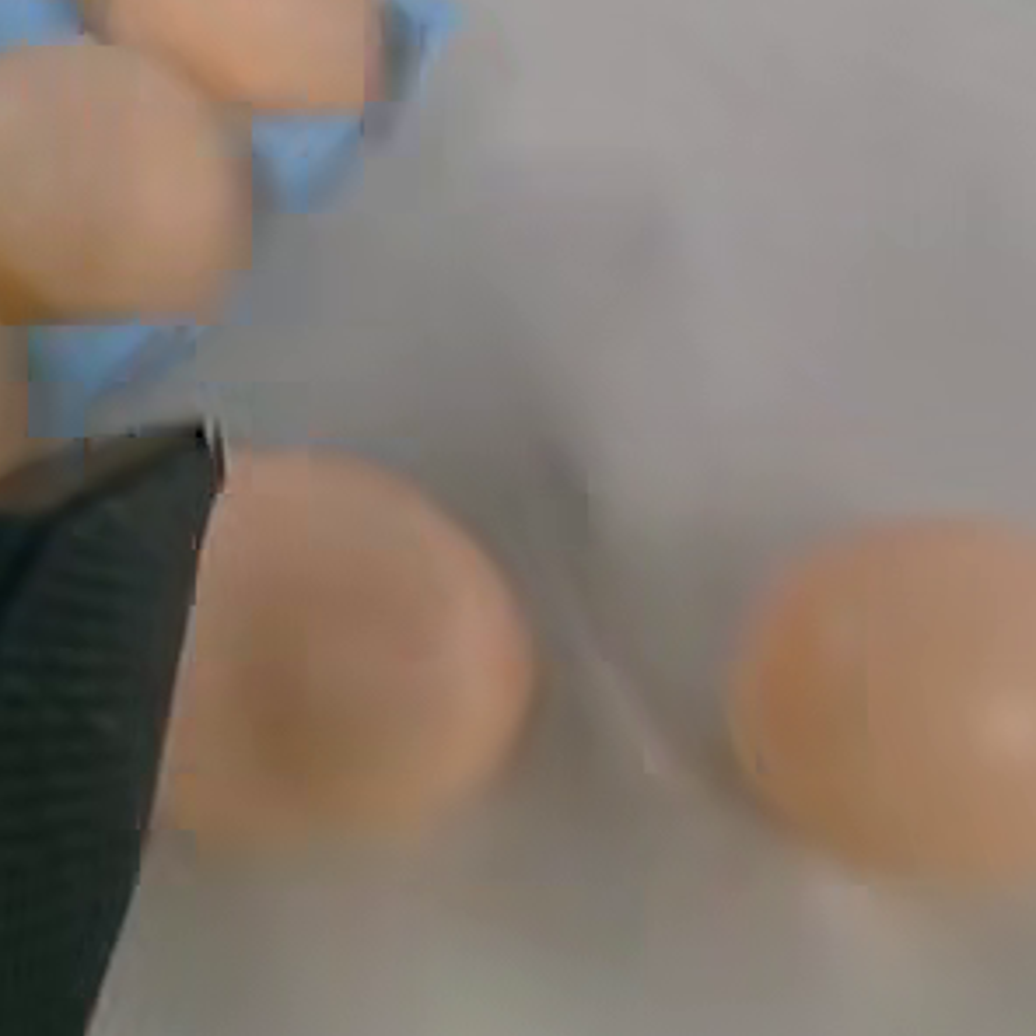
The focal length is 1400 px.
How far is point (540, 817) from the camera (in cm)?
14.7
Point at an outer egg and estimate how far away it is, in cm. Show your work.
Position in the image: (358, 670)
Edge pixels: (327, 831), (393, 480)
Size in pixels = √((393 − 327)² + (831 − 480)²) = 357 px
Real size ≈ 4.0 cm
Distance from the camera = focal length × real size ÷ size in pixels = 1400 × 4.0 ÷ 357 = 15.7 cm
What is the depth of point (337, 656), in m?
0.14
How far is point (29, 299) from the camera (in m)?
0.16
